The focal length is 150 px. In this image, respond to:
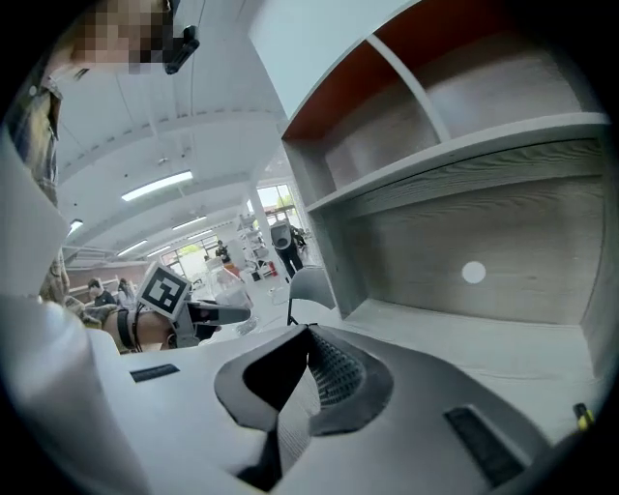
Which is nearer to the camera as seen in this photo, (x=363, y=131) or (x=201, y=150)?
(x=363, y=131)

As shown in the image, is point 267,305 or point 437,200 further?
point 267,305

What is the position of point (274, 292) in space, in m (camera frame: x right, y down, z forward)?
(-0.716, 0.816, 2.777)

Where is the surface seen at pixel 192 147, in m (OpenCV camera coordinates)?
(-1.845, -1.632, 1.630)

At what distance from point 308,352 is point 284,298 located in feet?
8.006

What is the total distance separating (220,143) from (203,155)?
0.375 meters

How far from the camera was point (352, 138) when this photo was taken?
0.315 metres

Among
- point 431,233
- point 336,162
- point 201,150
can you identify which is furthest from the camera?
point 201,150

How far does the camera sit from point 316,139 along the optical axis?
36.8cm

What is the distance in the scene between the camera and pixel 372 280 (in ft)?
1.430

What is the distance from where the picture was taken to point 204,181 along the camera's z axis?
268.8 cm

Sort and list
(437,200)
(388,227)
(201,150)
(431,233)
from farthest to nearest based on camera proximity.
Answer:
(201,150) > (388,227) > (431,233) > (437,200)

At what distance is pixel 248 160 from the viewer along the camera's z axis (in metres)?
2.749

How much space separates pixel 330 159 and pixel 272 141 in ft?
9.333

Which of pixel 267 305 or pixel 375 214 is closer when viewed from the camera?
pixel 375 214

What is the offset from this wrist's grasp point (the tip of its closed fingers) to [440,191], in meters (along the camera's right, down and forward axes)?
(0.247, -0.163, 0.099)

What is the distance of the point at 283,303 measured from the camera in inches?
88.49

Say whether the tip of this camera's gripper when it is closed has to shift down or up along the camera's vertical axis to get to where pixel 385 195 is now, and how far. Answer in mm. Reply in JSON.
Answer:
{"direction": "up", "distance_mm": 178}

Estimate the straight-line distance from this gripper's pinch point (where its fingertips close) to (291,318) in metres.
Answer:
0.882

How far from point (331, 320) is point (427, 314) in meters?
0.275

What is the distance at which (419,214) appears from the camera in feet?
0.873

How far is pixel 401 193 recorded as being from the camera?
266mm

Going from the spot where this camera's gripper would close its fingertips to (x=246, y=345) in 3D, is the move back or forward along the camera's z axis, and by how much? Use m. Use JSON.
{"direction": "back", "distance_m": 0.035}

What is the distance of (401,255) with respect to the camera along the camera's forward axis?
0.334 meters

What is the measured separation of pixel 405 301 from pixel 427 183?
0.311 meters

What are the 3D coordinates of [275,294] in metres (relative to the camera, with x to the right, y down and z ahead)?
(-0.674, 0.826, 2.682)

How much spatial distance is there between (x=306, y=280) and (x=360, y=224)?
1.601ft
